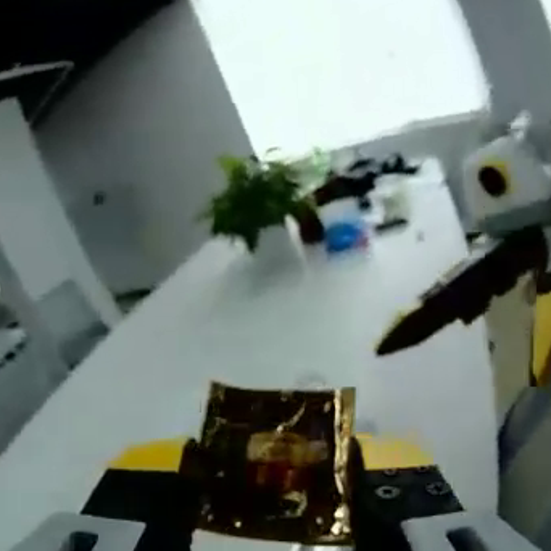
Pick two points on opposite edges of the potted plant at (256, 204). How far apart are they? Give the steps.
True span: about 24.7 cm
Edge pixels: (218, 195), (293, 214)
Span in pixels = sqrt((293 - 218)^2 + (214 - 195)^2) = 77 px
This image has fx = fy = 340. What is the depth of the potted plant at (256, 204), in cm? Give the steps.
Depth = focal length * true span / span in pixels = 340 * 24.7 / 77 = 109.1 cm
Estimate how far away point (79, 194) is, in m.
3.047
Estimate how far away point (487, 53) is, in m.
1.358
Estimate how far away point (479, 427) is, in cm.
36.9
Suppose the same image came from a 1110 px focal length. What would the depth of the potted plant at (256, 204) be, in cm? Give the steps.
Depth = focal length * true span / span in pixels = 1110 * 24.7 / 77 = 356.1 cm
